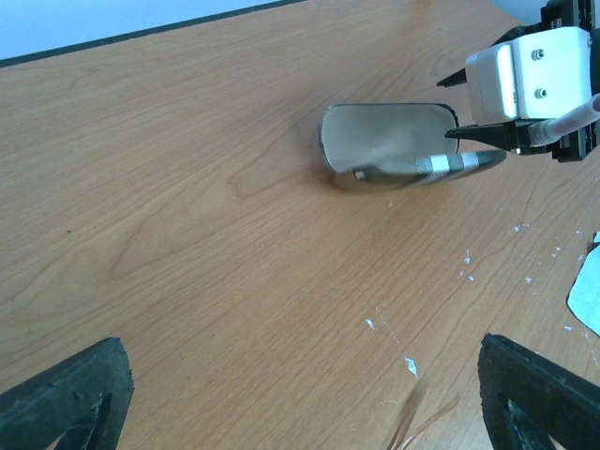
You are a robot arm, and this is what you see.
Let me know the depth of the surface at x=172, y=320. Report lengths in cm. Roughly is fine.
22 cm

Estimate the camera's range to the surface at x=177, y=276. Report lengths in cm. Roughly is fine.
24 cm

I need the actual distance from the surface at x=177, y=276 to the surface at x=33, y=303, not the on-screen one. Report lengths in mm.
80 mm

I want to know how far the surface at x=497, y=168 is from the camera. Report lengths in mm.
396 mm

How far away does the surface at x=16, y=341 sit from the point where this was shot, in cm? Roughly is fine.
19 cm

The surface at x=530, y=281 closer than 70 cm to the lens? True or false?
True

